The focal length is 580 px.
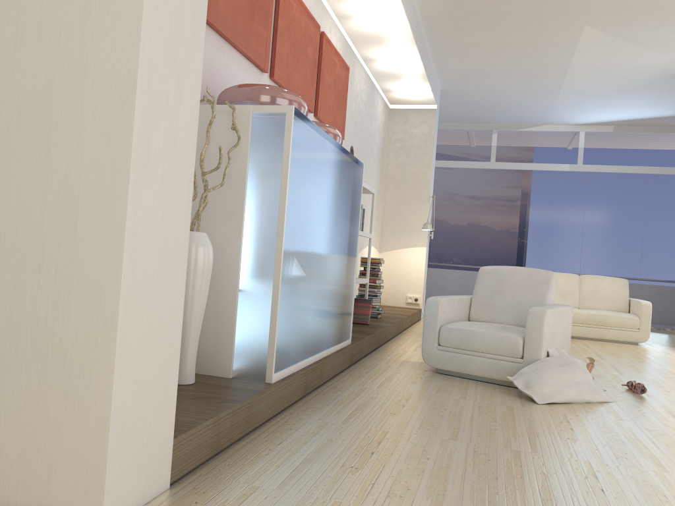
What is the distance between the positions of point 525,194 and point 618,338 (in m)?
11.4

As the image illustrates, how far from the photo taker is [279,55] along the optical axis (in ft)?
14.4

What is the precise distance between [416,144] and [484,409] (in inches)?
237

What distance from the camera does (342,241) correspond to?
405cm

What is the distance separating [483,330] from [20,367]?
323 cm

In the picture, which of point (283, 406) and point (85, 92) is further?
point (283, 406)

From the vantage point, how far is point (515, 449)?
8.77 ft

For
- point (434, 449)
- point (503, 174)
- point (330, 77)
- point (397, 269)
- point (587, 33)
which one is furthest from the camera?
point (503, 174)

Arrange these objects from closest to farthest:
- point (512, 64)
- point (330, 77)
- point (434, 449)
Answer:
point (434, 449) → point (330, 77) → point (512, 64)

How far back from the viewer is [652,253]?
33.9 ft

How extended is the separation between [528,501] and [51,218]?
6.03 ft

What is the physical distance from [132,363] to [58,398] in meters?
0.22

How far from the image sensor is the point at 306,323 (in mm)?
3395

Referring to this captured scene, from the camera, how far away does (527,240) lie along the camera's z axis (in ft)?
35.7

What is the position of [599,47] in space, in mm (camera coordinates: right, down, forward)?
(3139, -2468, 7004)

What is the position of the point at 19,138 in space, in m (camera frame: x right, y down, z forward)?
(-0.94, -0.34, 1.73)

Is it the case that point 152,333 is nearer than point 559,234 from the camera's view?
Yes

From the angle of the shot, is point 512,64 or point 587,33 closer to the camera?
point 587,33

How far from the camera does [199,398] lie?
8.24ft

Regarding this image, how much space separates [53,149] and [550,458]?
2318 mm

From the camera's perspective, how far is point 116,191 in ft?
5.37

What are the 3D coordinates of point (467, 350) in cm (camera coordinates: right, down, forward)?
(95, 72, 430)

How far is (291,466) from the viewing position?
2.25 m
